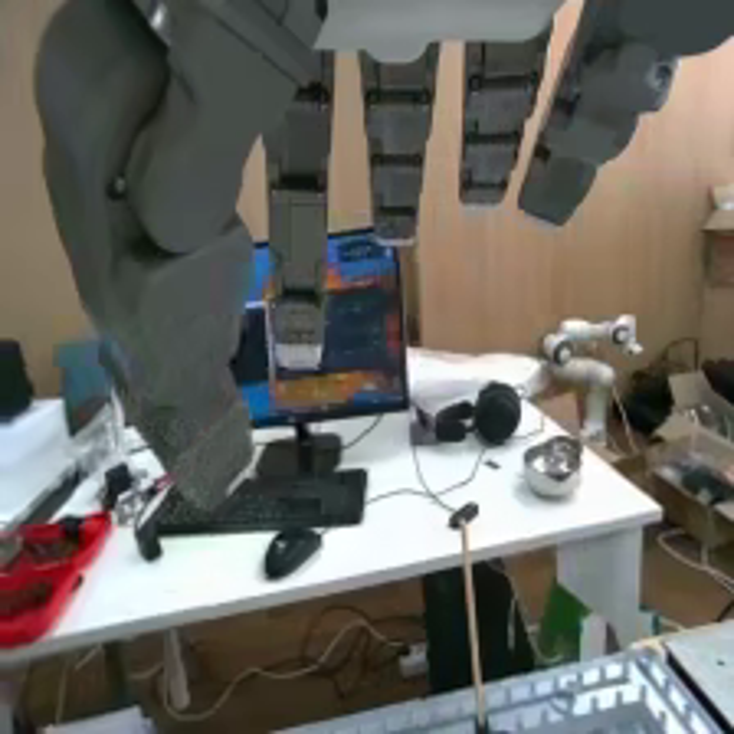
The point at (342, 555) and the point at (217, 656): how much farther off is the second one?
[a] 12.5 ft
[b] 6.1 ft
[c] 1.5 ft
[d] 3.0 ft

d

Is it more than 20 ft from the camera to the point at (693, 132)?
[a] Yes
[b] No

b

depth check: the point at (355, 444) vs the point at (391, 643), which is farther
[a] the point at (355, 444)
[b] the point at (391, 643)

b

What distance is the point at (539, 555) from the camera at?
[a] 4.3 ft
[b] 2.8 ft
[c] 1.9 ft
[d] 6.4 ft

d

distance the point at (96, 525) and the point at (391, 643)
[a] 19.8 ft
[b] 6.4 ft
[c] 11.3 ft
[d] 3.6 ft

d

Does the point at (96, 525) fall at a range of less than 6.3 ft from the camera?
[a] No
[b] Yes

b

